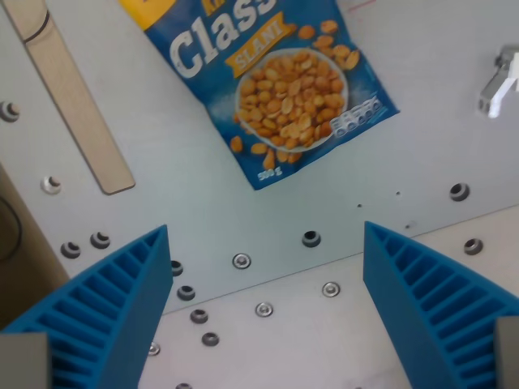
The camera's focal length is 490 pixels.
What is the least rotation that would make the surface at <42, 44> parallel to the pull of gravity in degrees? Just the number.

89

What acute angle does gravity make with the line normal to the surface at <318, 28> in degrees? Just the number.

6

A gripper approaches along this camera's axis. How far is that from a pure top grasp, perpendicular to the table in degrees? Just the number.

23

